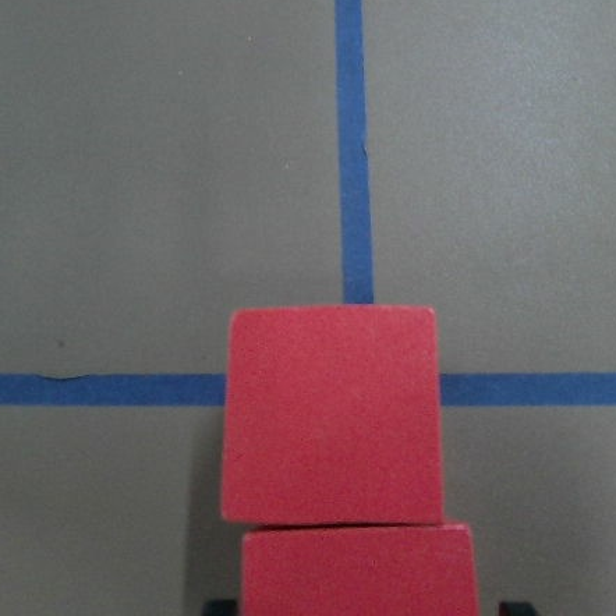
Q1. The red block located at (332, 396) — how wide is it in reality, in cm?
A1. Roughly 5.0 cm.

